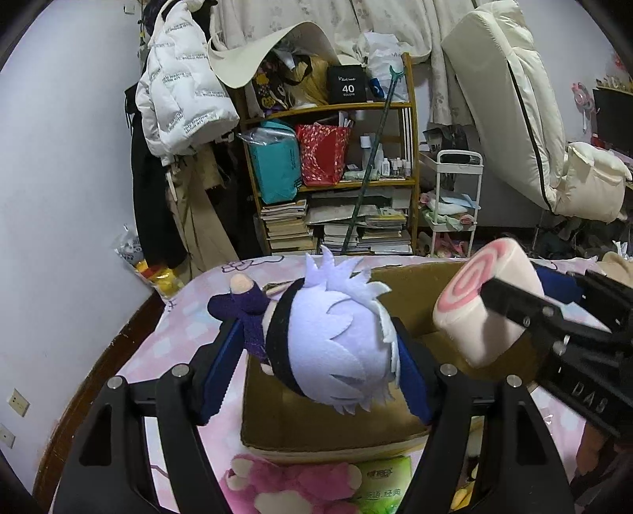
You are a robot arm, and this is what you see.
| the white cart seen at (455, 206) / the surface at (430, 155) distance | 217 millimetres |
| pixel of the crowded bookshelf | (336, 178) |
| open cardboard box pixel | (317, 431) |
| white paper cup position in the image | Not found |
| plush doll position in the image | (336, 348) |
